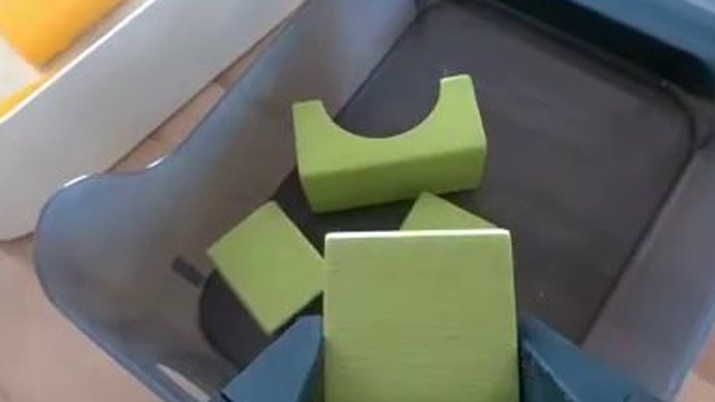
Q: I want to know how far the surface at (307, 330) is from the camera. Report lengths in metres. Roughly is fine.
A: The camera is 0.10m from the surface at (307, 330).
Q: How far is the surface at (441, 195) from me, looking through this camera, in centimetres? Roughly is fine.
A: Close to 22cm.
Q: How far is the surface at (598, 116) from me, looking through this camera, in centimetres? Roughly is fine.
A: Around 23cm.
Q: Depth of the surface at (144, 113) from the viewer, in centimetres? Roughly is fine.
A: 23cm from the camera.
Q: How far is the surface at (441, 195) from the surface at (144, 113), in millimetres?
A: Just about 116mm.
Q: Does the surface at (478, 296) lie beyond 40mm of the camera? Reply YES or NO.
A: YES
